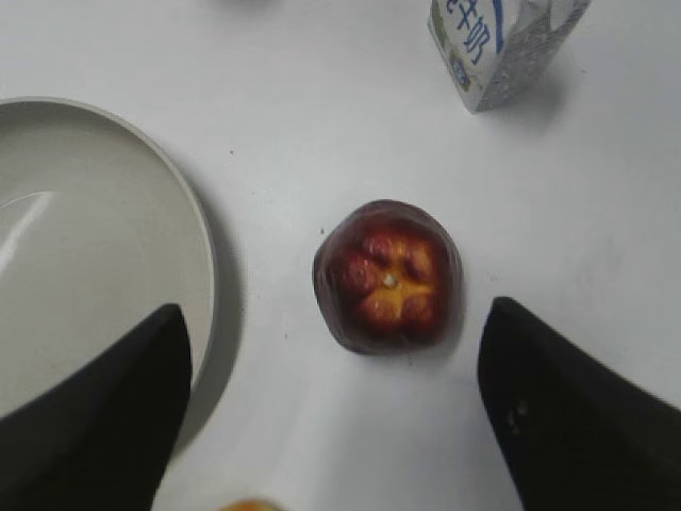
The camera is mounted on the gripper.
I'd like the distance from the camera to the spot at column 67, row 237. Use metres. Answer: 0.281 m.
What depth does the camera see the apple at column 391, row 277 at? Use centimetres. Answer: 19.4 cm.
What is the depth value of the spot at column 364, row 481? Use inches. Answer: 10.0 in.
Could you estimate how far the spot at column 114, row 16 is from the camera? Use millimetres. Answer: 306 mm.
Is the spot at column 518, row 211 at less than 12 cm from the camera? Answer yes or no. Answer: No.
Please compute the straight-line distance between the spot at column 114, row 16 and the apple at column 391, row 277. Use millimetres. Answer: 235 mm.
